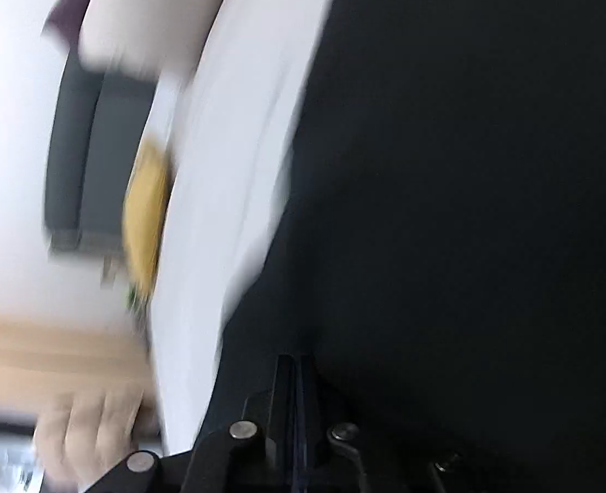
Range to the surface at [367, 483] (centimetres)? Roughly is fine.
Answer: Estimated at 6 cm.
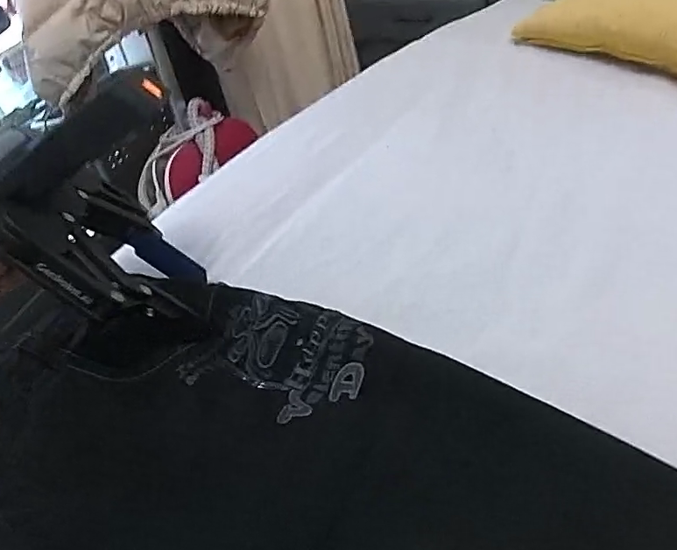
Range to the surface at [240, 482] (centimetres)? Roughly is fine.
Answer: Estimated at 21 cm.
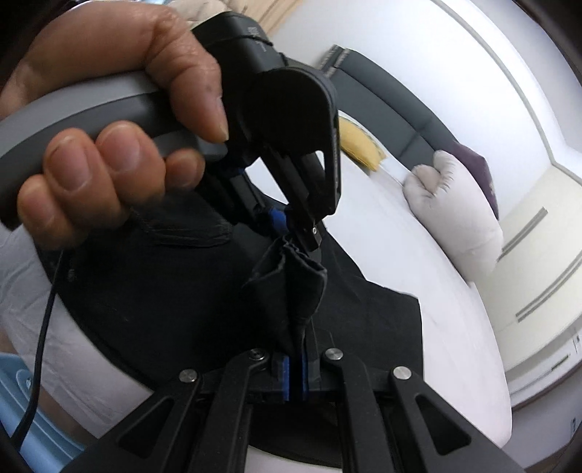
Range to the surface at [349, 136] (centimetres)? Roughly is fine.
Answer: Estimated at 93 cm.
